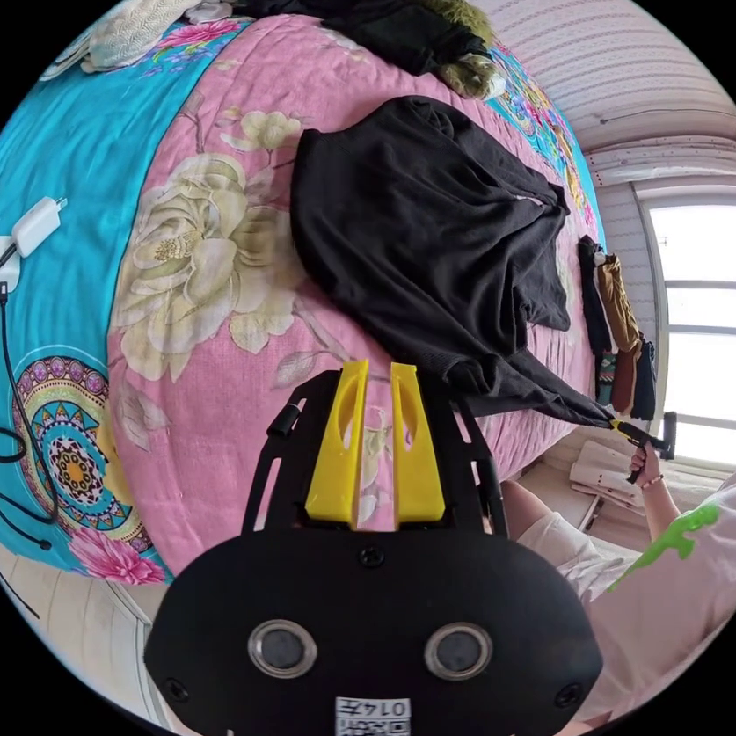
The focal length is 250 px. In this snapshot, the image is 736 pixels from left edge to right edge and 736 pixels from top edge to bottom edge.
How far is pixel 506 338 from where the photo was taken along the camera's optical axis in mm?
304

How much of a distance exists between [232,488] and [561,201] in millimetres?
877

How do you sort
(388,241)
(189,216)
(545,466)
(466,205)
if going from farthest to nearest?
(545,466)
(466,205)
(388,241)
(189,216)

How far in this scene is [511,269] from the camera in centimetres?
30.7

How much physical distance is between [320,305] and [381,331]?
5.8cm

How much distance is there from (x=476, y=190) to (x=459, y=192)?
3.4 centimetres

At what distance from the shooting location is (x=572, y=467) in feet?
4.541

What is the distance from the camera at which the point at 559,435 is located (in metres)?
0.564

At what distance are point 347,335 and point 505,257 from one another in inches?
10.01

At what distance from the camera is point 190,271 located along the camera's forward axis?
14.6cm

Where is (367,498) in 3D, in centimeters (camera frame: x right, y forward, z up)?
(-0.2, 23.1, -13.2)

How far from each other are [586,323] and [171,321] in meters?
0.988

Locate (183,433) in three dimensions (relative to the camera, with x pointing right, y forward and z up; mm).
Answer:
(-131, 144, -47)

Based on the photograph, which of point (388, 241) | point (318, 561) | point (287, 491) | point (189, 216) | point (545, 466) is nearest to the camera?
point (318, 561)

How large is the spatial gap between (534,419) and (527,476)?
1.743 meters

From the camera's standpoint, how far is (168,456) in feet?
0.454

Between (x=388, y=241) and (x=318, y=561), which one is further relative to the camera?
(x=388, y=241)

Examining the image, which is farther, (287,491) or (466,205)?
(466,205)

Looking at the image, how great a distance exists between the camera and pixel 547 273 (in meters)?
0.424

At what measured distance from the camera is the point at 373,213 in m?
0.210

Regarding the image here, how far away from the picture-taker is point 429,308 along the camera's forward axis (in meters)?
0.236

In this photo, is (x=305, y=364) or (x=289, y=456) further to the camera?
(x=305, y=364)

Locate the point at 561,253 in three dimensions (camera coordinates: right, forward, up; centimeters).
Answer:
(50.3, 47.9, 29.6)
